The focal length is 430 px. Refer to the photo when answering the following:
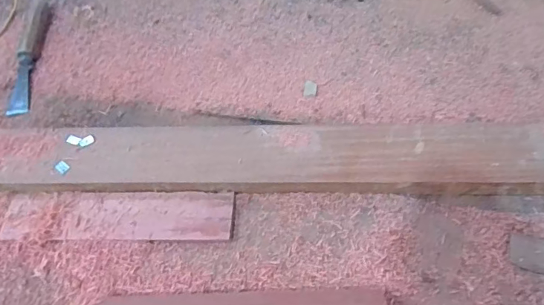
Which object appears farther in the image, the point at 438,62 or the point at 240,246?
the point at 438,62

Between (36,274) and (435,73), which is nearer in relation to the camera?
(36,274)

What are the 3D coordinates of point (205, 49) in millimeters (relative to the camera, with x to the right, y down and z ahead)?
(-126, -199, 845)

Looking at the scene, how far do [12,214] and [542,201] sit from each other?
0.797m

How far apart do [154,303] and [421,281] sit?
0.352 meters

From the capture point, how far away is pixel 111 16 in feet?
3.072

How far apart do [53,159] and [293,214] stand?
0.386 m

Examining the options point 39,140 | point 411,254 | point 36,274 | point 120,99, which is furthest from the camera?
point 120,99

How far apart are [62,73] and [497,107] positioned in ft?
2.625

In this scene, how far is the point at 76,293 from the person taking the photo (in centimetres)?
61.1

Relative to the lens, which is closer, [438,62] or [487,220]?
[487,220]

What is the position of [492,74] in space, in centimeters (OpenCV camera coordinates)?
(38.8, -13.7, 72.5)

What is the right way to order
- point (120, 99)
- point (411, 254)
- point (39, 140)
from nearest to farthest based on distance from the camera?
point (411, 254) < point (39, 140) < point (120, 99)

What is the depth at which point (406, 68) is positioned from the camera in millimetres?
755

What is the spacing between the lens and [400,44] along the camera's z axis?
787 mm

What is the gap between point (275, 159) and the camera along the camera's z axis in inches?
25.21

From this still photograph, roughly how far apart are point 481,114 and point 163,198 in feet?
1.739

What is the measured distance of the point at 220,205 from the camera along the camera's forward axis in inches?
25.28

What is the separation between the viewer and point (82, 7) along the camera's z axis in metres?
0.955

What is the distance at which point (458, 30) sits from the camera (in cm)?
79.4

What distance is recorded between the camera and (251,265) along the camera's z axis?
602 millimetres

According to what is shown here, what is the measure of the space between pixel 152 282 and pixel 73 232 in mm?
147

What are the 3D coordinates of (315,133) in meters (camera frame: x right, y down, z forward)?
(0.069, -0.028, 0.659)
